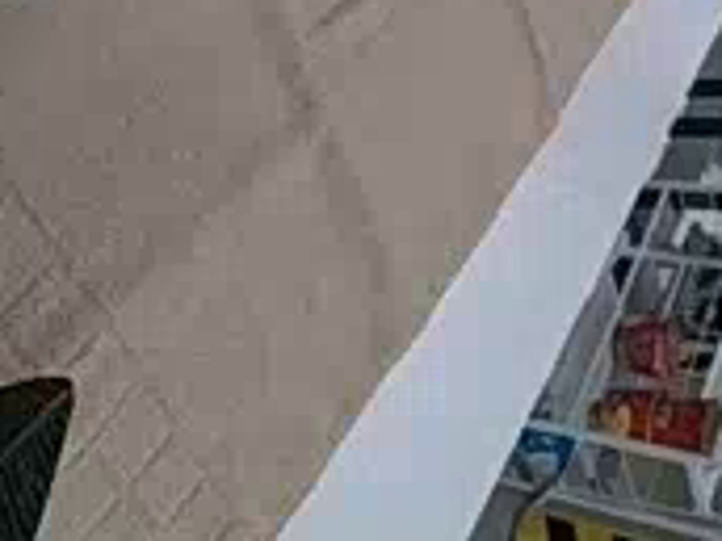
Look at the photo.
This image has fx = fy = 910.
> Along the viewing direction, how far away is the spot at pixel column 274, row 14?
[A] 52 in
[B] 15 in
[C] 28 in
B
> the depth at the spot at pixel column 304, row 366?
[A] 4 in
[B] 9 in
[C] 17 in
C
> depth of the spot at pixel column 321, row 35
[A] 36 in
[B] 16 in
B
> Does the spot at pixel column 640, row 274 or the spot at pixel column 610, row 475 sit farther from the camera?
[A] the spot at pixel column 640, row 274
[B] the spot at pixel column 610, row 475
A
> Estimate the camera's range to the spot at pixel column 598, row 425.
[A] 70 in
[B] 7 in
[C] 32 in
[D] 15 in
A
> How long would a straight line from the spot at pixel column 640, row 274 to the spot at pixel column 598, row 425 be?
[A] 74 in
[B] 36 in
[C] 9 in
[D] 18 in
B
> camera to the spot at pixel column 161, row 220 distance pls
[A] 5 in
[B] 14 in
[C] 10 in
[D] 7 in
B
